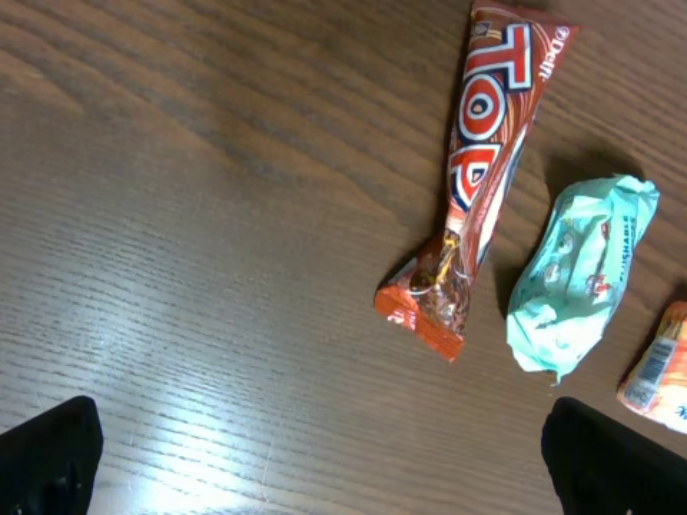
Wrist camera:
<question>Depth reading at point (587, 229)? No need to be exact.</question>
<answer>Roughly 25 centimetres.</answer>
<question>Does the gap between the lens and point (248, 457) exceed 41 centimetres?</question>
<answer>No.</answer>
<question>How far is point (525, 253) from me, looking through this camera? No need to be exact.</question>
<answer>About 27 centimetres from the camera.</answer>
